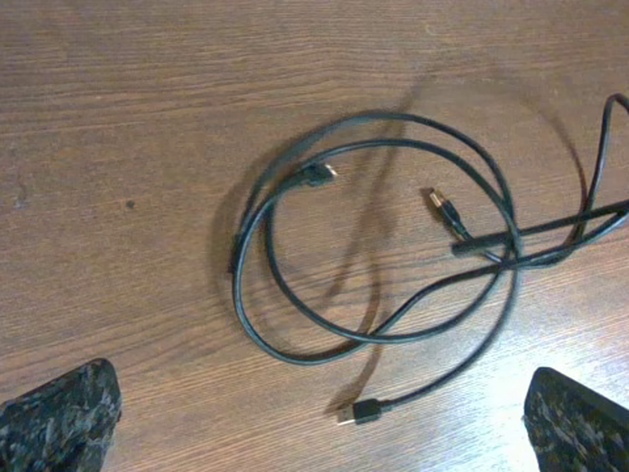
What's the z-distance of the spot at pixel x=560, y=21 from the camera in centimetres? 41.1 cm.
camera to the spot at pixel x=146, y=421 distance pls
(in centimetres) 28.2 cm.
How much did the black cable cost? The photo can't show what the cable cost.
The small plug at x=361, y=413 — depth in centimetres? 31.0 cm.
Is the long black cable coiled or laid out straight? Loosely coiled
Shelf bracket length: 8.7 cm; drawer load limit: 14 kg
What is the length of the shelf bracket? 8.7 cm
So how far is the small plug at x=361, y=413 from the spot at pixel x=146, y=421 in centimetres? 14.8 cm.
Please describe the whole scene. Black cables with metal-tipped plugs lie in loose loops on a brown wood-grain surface, with some of the cable running off to the right. Dark, speckled gripper fingers show at the lower left and lower right corners, and light reflects off the surface near the lower right.
